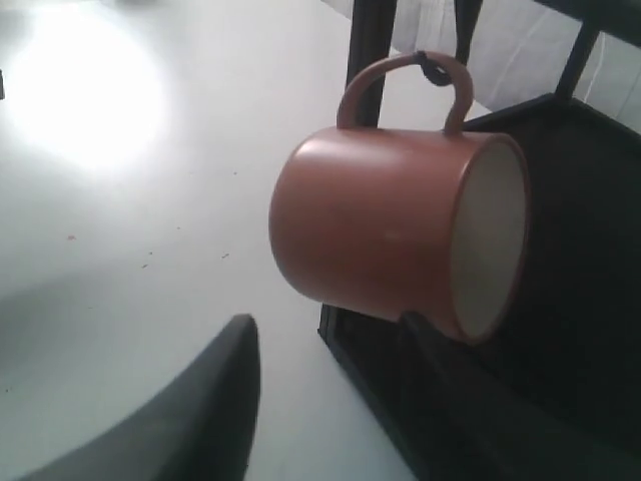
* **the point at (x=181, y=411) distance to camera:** 2.9 inches
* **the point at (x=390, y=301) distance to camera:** 7.3 inches
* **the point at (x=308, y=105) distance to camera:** 27.4 inches
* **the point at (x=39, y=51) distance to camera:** 28.3 inches
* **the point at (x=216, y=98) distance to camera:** 26.8 inches
